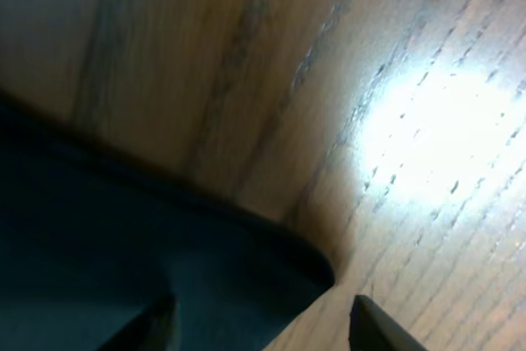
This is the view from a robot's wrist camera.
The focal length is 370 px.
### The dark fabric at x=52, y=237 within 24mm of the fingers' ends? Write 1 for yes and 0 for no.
0

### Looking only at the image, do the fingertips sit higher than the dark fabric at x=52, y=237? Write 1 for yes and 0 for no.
0

